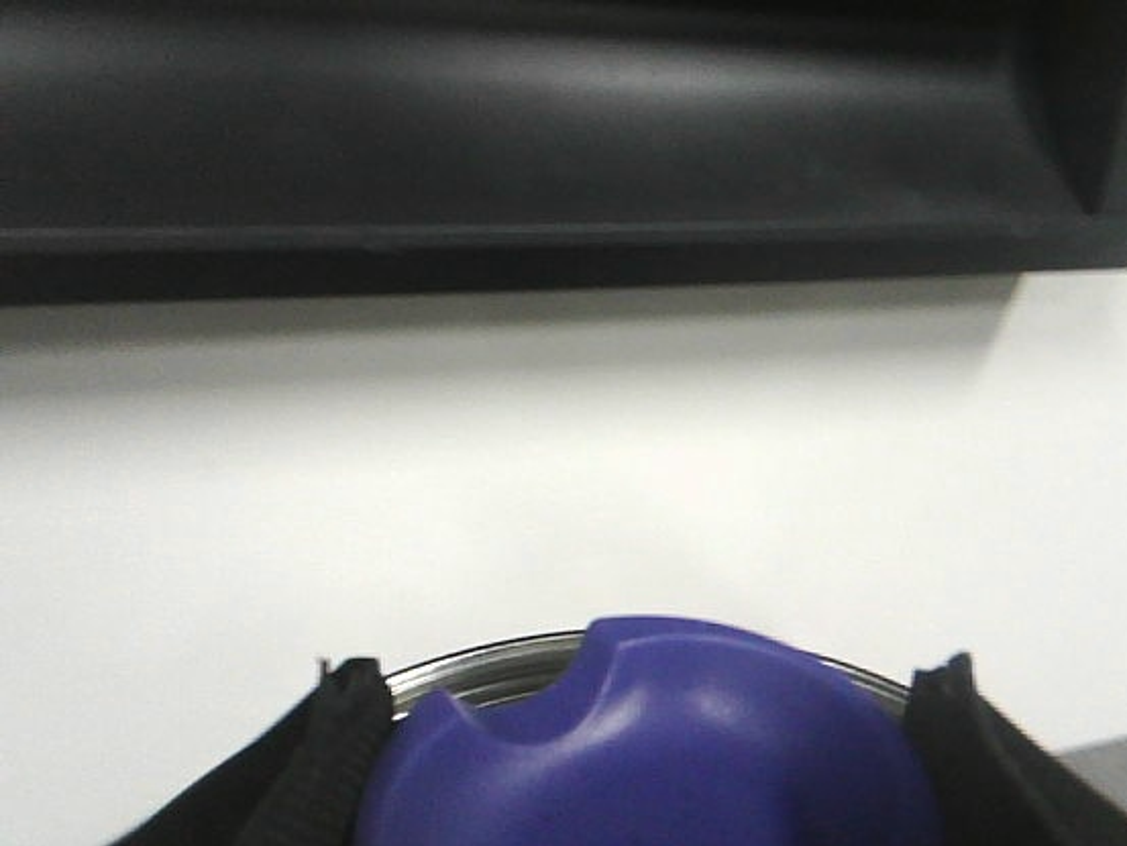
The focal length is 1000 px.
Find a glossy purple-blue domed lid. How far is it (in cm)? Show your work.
Position in the image: (704, 806)
Edge pixels: (365, 798), (930, 798)
Apparent size = 930 - 365 = 565 px
Real size ≈ 5.7 cm
Distance = focal length · real size / apparent size = 1000 · 5.7 / 565 = 10.1 cm
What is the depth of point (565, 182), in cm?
35.5
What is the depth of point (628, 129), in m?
0.364
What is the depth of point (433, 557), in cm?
42.8
